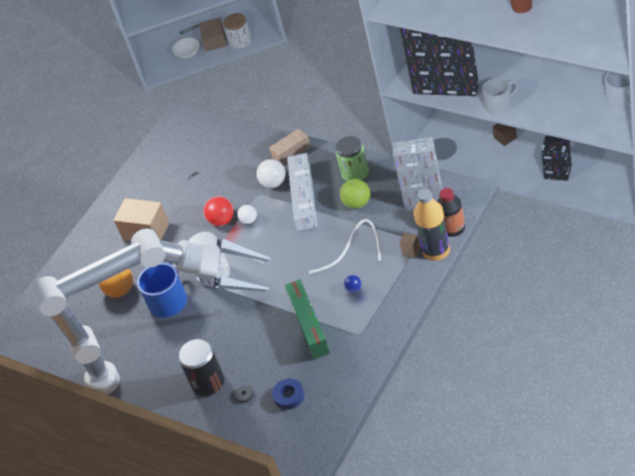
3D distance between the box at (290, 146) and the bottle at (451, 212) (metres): 0.49
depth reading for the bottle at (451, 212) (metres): 3.06
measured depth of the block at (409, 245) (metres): 3.07
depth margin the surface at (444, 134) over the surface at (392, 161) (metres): 1.26
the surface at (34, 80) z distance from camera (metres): 5.18
